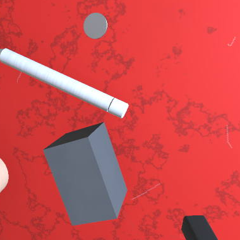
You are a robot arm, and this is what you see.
The side offset from the fingertips to the marker at (61, 81) works out to 1.4 cm left.
To touch the coin at (95, 25), the robot must shift its gripper 1.5 cm right, 7.5 cm up and 14.8 cm forward.
In the left-right direction, the block at (87, 174) is displaced from the claw by 0.7 cm right.
Projected onto the approach axis, the distance from the fingertips to the marker at (61, 81) comes to 13.8 cm.
To point straight at the marker at (61, 81), the robot's hand shifts in its camera picture up.
